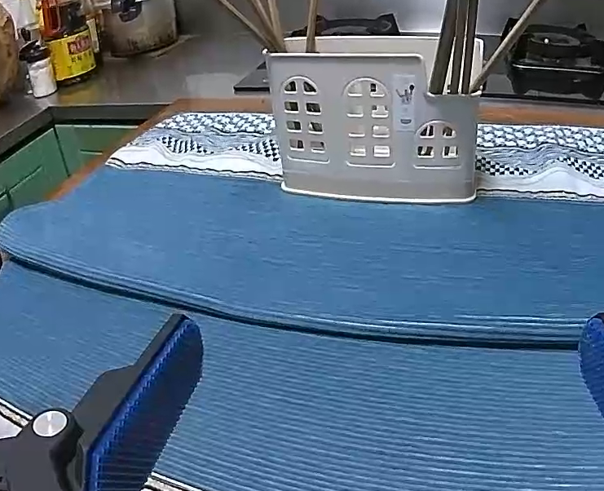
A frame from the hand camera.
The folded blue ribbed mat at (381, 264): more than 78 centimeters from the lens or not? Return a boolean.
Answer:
False
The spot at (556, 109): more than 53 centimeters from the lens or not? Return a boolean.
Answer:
True
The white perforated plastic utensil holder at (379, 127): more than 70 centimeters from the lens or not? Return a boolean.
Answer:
False
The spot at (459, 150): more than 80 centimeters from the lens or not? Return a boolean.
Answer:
False
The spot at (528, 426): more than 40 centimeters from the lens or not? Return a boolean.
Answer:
False
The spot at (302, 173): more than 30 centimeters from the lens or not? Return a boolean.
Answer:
True
